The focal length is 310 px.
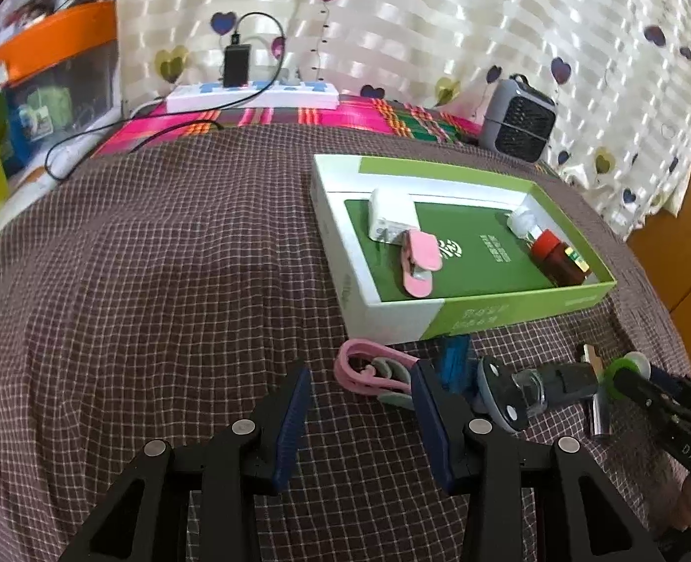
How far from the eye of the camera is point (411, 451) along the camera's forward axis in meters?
0.12

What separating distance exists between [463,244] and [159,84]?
0.54 meters

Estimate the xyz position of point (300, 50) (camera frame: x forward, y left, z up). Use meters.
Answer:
(0.391, 0.077, 0.378)

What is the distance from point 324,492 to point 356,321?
79mm

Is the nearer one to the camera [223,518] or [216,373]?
[223,518]

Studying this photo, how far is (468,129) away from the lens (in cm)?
48.2

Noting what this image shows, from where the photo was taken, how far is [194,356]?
5.29 inches

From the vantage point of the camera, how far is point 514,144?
1.223ft

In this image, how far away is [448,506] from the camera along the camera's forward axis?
10.5 cm

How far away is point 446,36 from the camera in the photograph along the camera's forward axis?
1.245 feet

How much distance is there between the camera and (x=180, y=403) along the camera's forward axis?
0.12 m

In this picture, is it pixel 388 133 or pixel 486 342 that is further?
pixel 388 133

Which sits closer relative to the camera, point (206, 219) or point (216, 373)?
point (216, 373)

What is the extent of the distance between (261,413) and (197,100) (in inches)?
16.84

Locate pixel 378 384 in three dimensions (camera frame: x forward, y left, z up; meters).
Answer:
(0.128, -0.014, -0.045)

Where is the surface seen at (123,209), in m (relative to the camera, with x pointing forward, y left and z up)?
(0.190, 0.176, 0.057)

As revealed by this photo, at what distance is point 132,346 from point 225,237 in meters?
0.09

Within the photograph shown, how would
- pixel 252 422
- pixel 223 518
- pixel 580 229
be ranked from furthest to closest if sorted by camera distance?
1. pixel 580 229
2. pixel 252 422
3. pixel 223 518

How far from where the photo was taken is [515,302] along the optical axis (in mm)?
153

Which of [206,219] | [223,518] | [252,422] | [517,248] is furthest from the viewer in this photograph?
[517,248]

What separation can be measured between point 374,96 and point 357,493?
569mm

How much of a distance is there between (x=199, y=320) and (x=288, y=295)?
0.05m

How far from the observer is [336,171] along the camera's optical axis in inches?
8.99
